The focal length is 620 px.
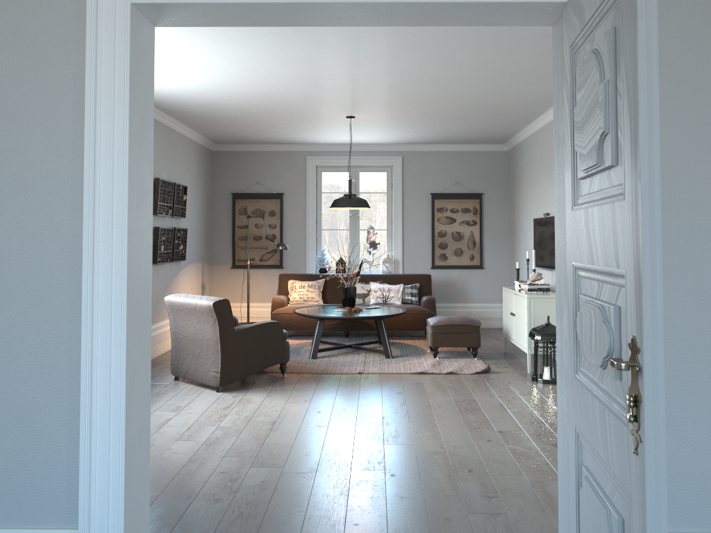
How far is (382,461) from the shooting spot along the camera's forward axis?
12.0 feet

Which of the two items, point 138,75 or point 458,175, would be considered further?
point 458,175

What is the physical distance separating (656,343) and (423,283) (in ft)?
24.0

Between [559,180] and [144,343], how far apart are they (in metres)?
1.56

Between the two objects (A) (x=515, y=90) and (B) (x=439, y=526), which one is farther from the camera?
(A) (x=515, y=90)

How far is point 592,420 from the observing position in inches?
68.2

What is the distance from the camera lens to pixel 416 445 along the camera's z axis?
3.94 meters

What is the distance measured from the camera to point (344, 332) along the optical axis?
806 centimetres

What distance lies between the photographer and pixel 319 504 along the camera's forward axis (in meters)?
3.07

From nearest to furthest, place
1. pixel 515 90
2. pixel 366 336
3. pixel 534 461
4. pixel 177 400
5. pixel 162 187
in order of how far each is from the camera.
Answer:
pixel 534 461 < pixel 177 400 < pixel 515 90 < pixel 162 187 < pixel 366 336

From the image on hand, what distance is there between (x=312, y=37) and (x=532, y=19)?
249 cm

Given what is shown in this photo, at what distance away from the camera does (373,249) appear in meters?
9.26

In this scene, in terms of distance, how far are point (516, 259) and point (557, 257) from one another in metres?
6.67

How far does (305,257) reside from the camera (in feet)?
30.4

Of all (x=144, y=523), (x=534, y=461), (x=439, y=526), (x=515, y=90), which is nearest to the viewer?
(x=144, y=523)

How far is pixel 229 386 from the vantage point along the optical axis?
5535mm

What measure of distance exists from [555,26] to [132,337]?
1.80 metres

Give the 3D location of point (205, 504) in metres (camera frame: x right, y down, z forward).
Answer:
(-0.75, 1.21, 3.07)

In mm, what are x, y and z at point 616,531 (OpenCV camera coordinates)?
(643, 663, 1515)

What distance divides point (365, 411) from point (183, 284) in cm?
408

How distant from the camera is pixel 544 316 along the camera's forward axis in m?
6.00

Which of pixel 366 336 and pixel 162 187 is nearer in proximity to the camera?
pixel 162 187

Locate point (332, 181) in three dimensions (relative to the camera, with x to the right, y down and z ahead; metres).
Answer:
(-0.35, -1.22, 9.25)
